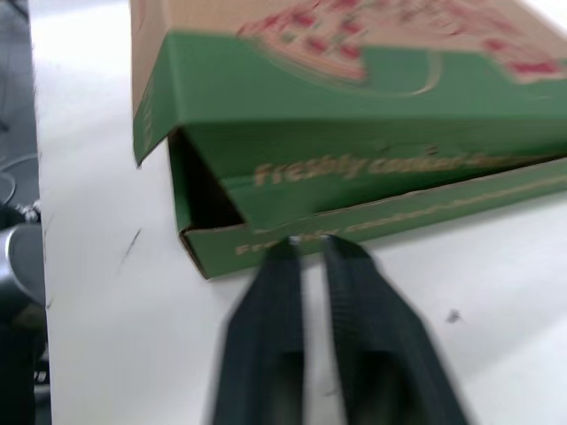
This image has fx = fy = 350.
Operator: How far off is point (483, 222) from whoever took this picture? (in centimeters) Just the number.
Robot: 16.7
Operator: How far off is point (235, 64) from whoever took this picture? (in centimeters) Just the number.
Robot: 9.4
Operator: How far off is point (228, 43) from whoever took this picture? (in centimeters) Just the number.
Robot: 10.1
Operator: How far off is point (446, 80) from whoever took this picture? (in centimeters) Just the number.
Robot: 12.4
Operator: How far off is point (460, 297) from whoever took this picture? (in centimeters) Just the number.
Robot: 15.0
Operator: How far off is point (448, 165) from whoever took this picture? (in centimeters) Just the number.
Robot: 12.8
